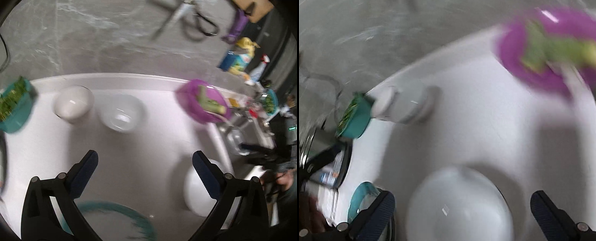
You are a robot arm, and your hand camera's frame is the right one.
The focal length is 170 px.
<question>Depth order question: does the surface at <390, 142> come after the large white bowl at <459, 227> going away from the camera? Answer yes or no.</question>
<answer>yes</answer>
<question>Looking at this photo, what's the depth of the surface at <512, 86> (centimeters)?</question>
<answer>30.1 centimeters</answer>
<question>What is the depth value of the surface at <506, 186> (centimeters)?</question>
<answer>21.1 centimeters</answer>
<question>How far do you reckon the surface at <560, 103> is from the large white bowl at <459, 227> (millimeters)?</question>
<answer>256 millimeters</answer>
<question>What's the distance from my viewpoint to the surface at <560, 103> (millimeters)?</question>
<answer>223 millimeters</answer>
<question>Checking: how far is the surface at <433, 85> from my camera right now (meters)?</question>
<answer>0.479 meters</answer>
